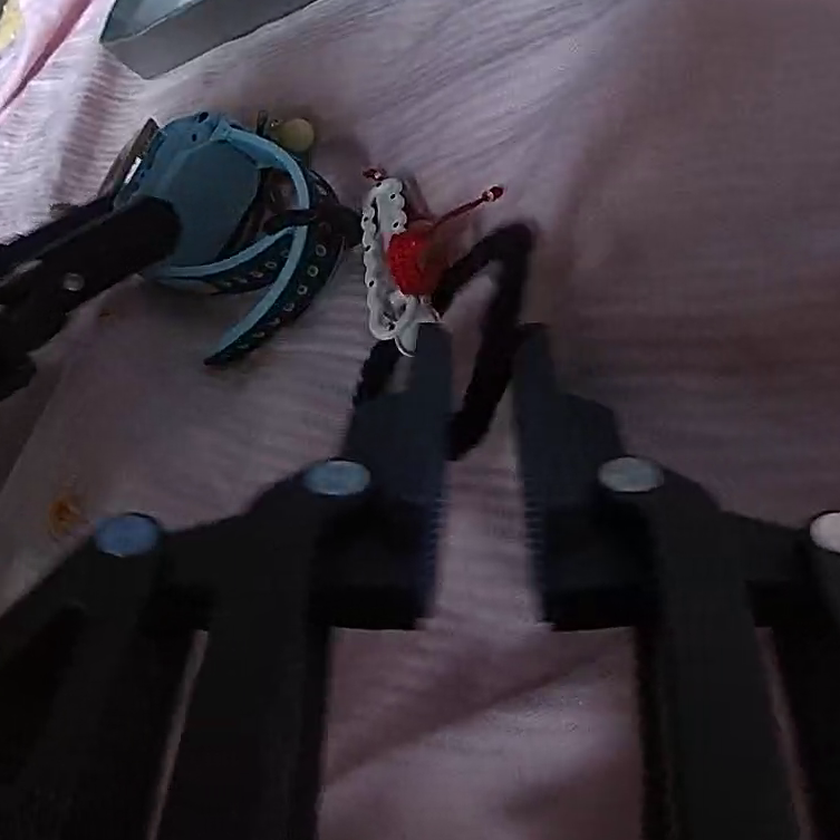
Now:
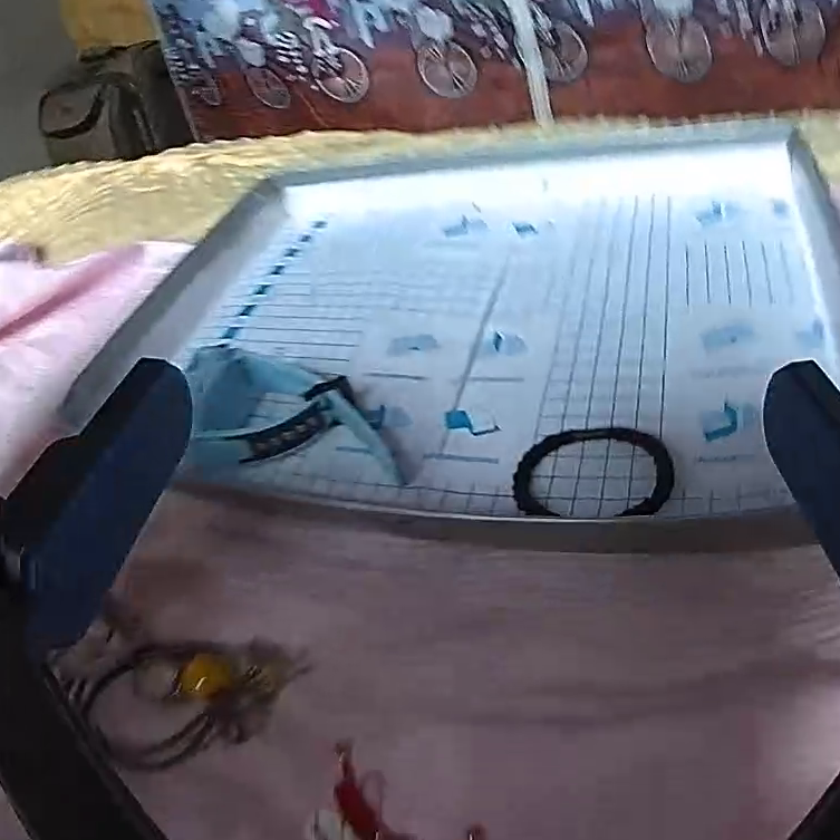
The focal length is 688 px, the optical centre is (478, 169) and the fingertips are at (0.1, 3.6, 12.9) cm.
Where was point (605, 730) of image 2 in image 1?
[601, 17]
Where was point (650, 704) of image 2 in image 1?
out of view
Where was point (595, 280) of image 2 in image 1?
out of view
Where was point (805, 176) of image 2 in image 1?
out of view
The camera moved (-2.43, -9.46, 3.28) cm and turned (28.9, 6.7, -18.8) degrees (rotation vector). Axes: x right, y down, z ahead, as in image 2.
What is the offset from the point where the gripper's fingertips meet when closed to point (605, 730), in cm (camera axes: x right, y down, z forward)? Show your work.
Same point in image 1: (601, 17)
Lens distortion: too large to triangulate
Depth ≈ 13.8 cm
Right of the camera ≈ 3.4 cm
Down from the camera ≈ 15.2 cm
From the fingertips = (right, down, depth) - fingertips = (3.4, 15.2, 13.8) - (0.1, 3.6, 12.9) = (3.3, 11.6, 0.9) cm
If I closed now, would that point be between the fingertips? no
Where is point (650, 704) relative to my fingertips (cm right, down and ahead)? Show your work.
Same point in image 1: out of view, so can't triangulate
Depth ≈ 14.3 cm
Right of the camera ≈ 4.8 cm
Down from the camera ≈ 14.8 cm
From the fingertips = (right, down, depth) - fingertips = (4.8, 14.8, 14.3) - (0.1, 3.6, 12.9) = (4.7, 11.2, 1.4) cm
If I closed now, would that point be between the fingertips? no
